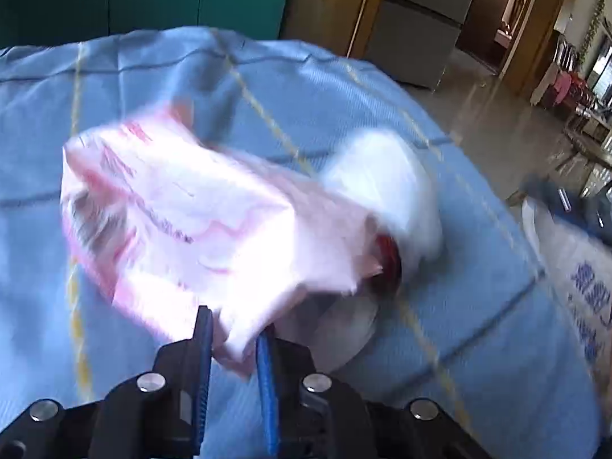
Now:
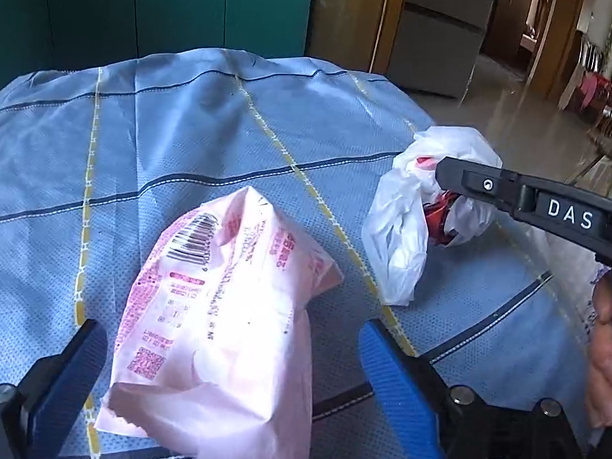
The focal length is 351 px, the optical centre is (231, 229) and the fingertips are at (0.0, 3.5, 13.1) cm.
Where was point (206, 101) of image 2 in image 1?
[198, 82]
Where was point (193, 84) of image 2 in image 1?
[182, 64]
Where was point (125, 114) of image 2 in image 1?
[109, 94]
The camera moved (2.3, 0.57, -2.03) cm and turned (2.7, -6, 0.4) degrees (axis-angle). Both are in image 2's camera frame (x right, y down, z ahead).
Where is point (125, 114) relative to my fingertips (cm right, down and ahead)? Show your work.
In image 1: (109, 94)
Lens distortion: too large to triangulate
Estimated depth ≈ 30.1 cm
Right of the camera ≈ -9.8 cm
Down from the camera ≈ -10.7 cm
Offset = (right, down, depth) − fingertips = (-9.8, -10.7, 30.1) − (0.0, 3.5, 13.1) = (-9.8, -14.2, 17.0) cm
Would closing now pinch that exact spot? no
